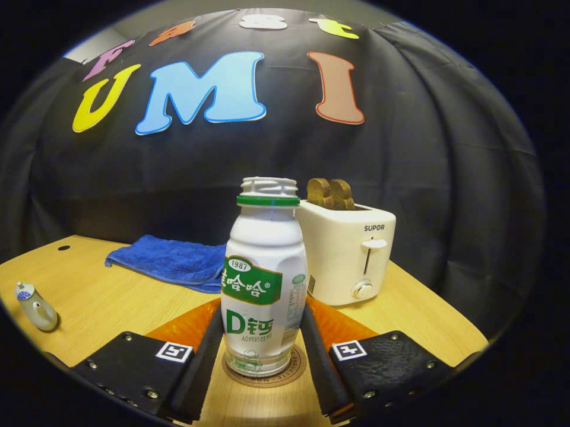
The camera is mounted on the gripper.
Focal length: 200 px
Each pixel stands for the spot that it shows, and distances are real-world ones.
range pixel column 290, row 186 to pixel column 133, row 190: 0.442m
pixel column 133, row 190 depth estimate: 0.346m
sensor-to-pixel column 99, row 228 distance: 0.363m
